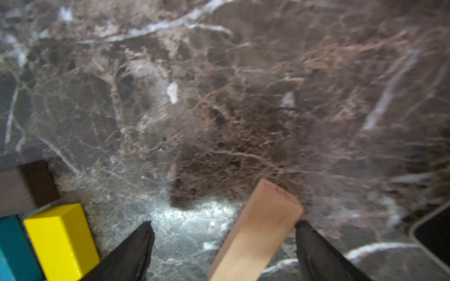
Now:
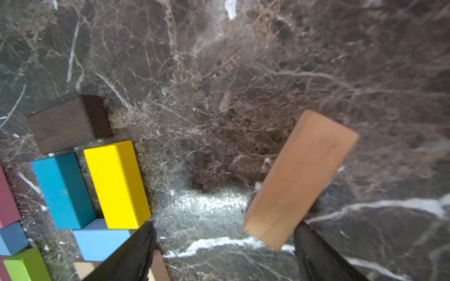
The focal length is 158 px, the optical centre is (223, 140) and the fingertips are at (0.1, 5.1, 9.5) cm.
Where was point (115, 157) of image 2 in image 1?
[60, 227]
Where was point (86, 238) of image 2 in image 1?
out of view
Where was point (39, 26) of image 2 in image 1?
out of view
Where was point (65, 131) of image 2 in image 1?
[2, 201]
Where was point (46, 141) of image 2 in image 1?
out of view
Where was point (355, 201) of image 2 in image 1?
[286, 257]
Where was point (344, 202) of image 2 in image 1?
[279, 258]
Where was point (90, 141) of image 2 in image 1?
[31, 210]
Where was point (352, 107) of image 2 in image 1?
[278, 183]
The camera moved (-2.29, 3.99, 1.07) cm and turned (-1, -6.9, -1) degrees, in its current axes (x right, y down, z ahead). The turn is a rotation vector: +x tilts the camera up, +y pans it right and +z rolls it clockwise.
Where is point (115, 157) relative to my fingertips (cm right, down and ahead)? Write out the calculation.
Match in image 1: (60, 227)
Lens distortion: small
Without the rotation = (60, 227) rotated by (1, 6.9, 1) degrees = (95, 212)
Disparity in y = 212 - 157 = 55 px
Pixels from centre = 212 - 140 = 72 px
Depth = (focal length × move down - pixels from centre × move ahead) / disparity = (158 × 3.99 - 72 × 1.07) / 55 = (630.42 - 77.04) / 55 = 553.38 / 55 = 10.1 cm
Right of the camera = (x - centre x) × depth / focal length = (115 - 223) × 10.1 / 158 = -6.9 cm
Down from the camera = (y - centre y) × depth / focal length = (157 - 140) × 10.1 / 158 = 1.1 cm
From the fingertips = (right, down, depth) - fingertips = (-6.9, 1.1, 10.1) - (0.1, 5.1, 9.5) = (-7.0, -4.0, 0.6) cm
Is that point where the fingertips would close? no
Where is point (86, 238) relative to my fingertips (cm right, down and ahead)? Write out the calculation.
Match in image 1: out of view, so can't triangulate
Depth by eye ≈ 13.2 cm
Right of the camera ≈ -11.5 cm
Down from the camera ≈ 7.6 cm
From the fingertips = (right, down, depth) - fingertips = (-11.5, 7.6, 13.2) - (0.1, 5.1, 9.5) = (-11.6, 2.5, 3.7) cm
Is that point where the fingertips would close? no
